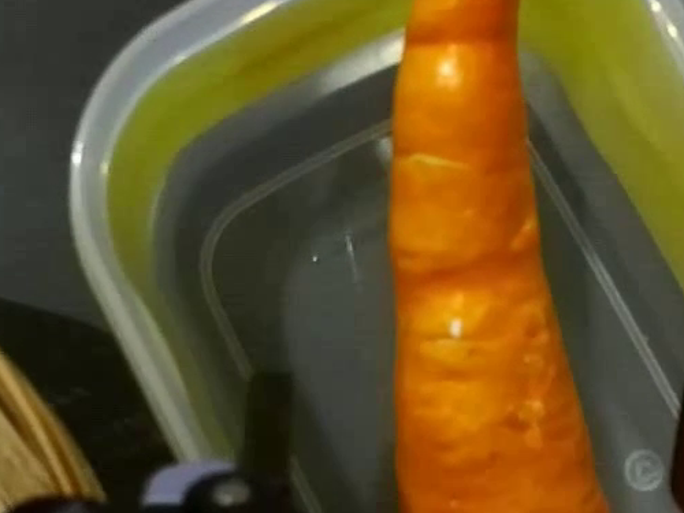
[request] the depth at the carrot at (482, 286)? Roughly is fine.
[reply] approximately 17 cm
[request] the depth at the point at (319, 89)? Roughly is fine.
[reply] approximately 23 cm
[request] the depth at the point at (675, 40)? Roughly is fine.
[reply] approximately 18 cm
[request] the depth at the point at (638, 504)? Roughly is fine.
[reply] approximately 23 cm
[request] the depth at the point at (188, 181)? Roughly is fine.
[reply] approximately 23 cm
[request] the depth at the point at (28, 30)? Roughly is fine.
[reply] approximately 23 cm
